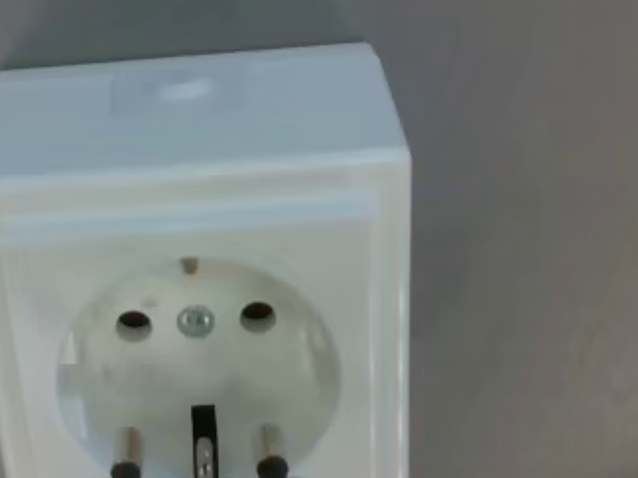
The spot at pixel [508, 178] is 0.0 inches above the table.
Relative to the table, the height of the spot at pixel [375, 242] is 2.0 inches.
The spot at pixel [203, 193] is 2.0 inches above the table.
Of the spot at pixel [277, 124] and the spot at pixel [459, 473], the spot at pixel [277, 124] is higher.
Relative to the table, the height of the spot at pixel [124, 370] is 1.4 inches.
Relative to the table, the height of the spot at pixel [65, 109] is 0.9 inches.
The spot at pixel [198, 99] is 0.9 inches above the table.
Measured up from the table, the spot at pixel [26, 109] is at 0.8 inches.
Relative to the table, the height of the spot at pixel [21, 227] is 2.0 inches.
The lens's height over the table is 7.7 inches.
